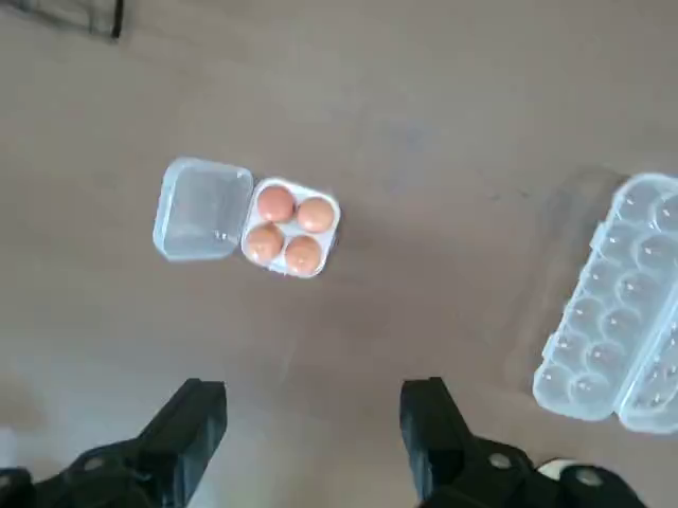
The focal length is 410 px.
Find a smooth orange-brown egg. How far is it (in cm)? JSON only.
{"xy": [314, 216], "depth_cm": 46.0}
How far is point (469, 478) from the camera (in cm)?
8.7
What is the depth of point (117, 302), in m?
0.535
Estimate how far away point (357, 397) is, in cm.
55.9
